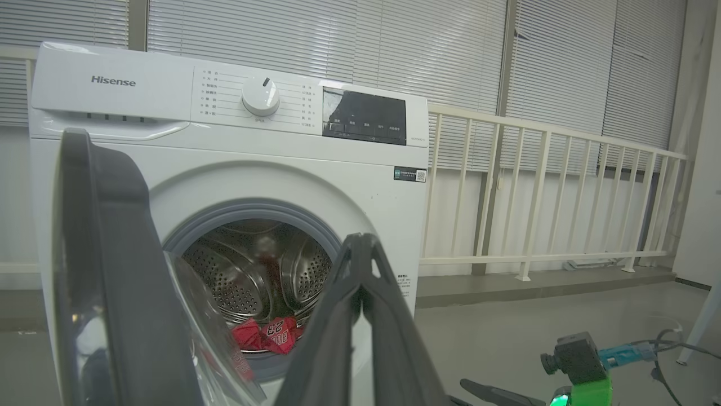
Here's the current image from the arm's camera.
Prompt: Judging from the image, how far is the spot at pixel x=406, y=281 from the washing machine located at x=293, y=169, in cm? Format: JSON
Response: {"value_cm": 29.5}

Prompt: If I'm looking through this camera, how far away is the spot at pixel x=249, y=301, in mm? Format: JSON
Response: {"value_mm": 840}

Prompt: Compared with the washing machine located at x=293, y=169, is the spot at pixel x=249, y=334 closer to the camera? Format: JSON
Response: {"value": false}

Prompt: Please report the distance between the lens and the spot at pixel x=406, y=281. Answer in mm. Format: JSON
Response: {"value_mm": 528}

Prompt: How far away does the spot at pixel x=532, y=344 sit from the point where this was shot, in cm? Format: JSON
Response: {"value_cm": 123.5}

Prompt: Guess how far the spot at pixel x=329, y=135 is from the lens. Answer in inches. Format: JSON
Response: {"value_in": 17.6}

